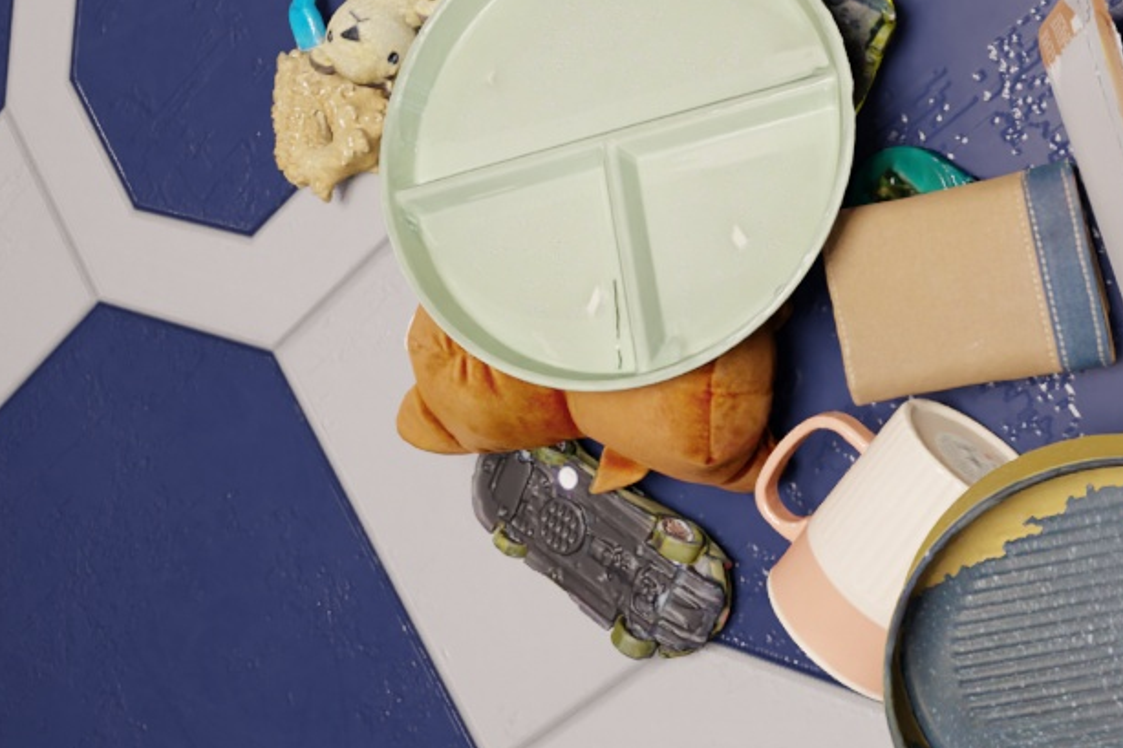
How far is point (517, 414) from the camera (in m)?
0.75
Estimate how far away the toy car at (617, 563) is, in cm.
85.5
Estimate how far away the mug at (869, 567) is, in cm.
74.4
